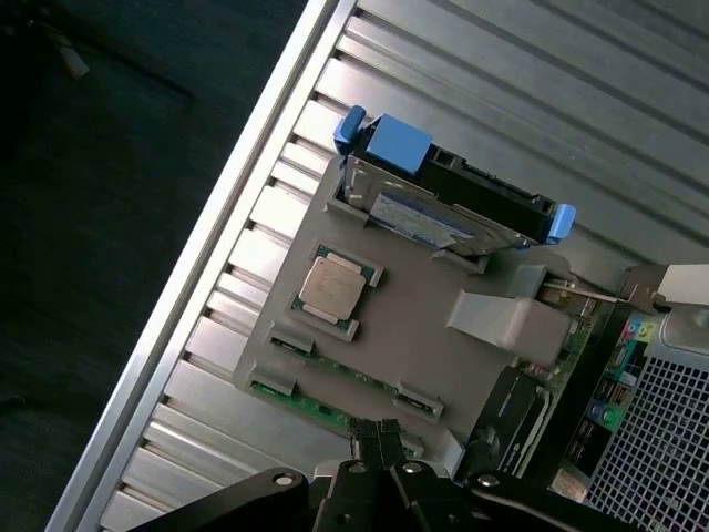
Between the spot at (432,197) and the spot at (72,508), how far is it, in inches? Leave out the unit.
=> 14.9
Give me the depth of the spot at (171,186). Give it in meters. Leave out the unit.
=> 1.196
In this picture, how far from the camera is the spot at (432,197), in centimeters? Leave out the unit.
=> 21.2
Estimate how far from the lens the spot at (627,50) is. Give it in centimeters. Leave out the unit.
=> 37.3
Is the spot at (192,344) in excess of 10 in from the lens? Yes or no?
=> Yes.
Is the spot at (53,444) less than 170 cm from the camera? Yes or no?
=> Yes.
